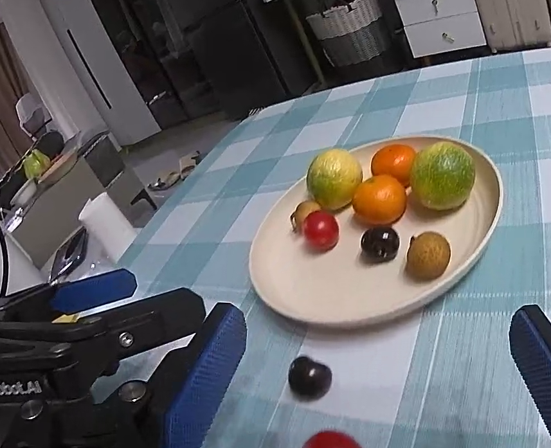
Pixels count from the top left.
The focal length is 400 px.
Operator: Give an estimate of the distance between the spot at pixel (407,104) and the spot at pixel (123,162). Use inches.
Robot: 65.8 in
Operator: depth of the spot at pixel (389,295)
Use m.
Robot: 0.256 m
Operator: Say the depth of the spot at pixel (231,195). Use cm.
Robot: 50.5 cm
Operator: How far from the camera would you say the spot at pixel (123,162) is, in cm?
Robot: 185.0 cm
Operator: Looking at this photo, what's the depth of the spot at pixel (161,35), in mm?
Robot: 2438 mm
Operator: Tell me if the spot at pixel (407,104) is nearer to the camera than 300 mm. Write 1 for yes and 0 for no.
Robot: 0
